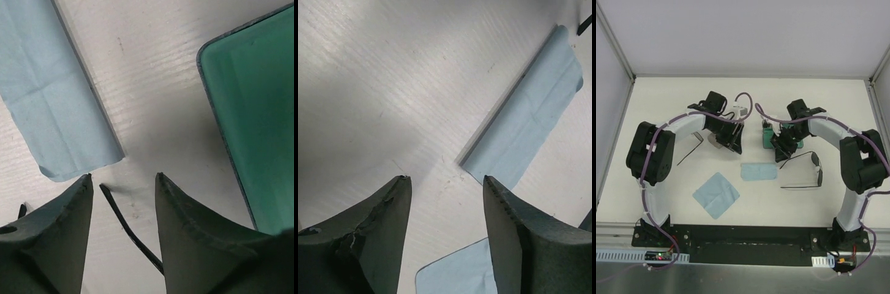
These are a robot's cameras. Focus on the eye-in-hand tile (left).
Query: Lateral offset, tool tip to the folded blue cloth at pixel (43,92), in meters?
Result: Roughly 0.055 meters to the left.
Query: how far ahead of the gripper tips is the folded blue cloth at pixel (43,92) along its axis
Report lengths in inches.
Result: About 2.5 inches.
